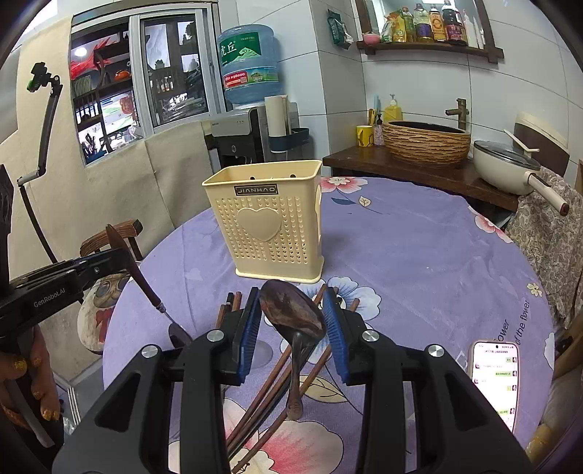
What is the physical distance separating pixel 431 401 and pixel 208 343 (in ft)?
0.27

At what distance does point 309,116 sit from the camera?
35.84 inches

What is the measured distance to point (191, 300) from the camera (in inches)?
11.91

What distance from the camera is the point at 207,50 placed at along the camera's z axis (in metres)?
0.81

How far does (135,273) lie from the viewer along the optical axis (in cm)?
16.8

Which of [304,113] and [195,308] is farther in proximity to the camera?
[304,113]

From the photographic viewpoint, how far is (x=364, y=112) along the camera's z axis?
1.05m

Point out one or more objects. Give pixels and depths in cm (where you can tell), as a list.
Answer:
- dark spoon [291,309]: 11.0 cm
- phone [495,379]

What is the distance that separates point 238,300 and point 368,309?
170 mm

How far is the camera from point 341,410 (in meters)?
0.16

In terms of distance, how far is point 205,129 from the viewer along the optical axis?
974 millimetres

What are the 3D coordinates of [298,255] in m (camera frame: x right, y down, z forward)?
(0.010, 0.026, 0.289)

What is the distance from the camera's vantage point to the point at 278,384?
0.19m

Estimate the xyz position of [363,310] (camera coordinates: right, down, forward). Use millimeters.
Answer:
(88, 92, 254)

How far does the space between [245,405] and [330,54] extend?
45.06 inches

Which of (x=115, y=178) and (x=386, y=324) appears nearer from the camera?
(x=386, y=324)

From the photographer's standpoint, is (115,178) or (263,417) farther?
(115,178)

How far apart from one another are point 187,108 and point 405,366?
4.065ft
